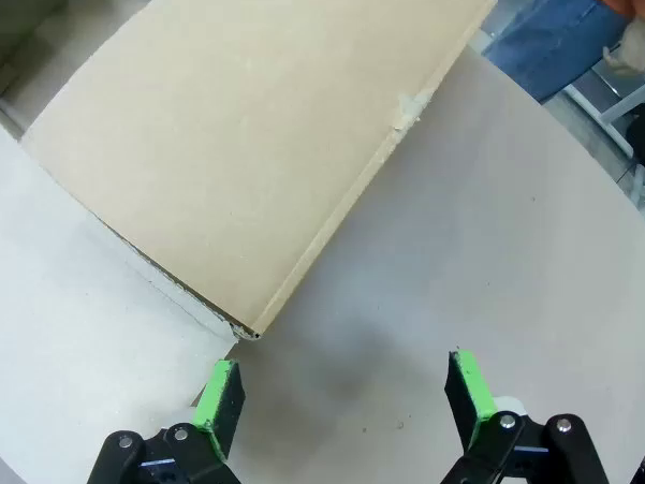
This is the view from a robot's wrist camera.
measured depth of pixel 25,336: 138 millimetres.
measured depth of pixel 35,448: 128 millimetres.
measured depth of pixel 234,9: 144 millimetres.
measured depth of pixel 448,141: 289 millimetres.
measured depth of pixel 277,151: 149 millimetres.
measured depth of pixel 550,448: 80 millimetres.
range to pixel 343,443: 239 millimetres.
